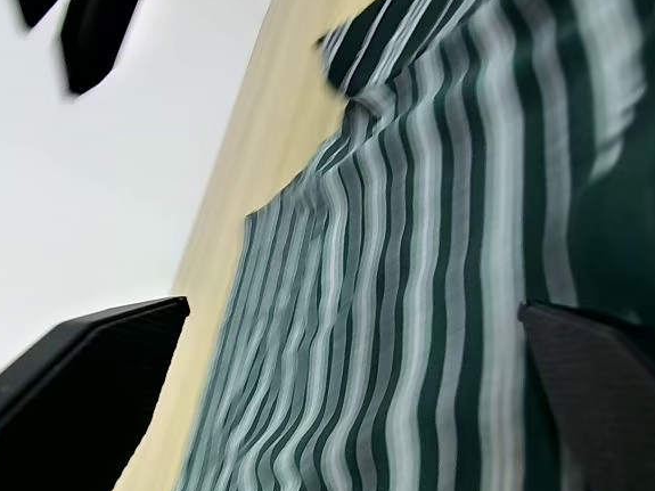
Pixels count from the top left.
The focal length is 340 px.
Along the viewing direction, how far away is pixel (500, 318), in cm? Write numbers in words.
Twelve centimetres
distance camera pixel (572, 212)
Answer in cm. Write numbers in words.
Eleven centimetres
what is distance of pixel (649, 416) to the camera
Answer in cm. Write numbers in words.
Five centimetres
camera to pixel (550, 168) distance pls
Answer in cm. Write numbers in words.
Thirteen centimetres
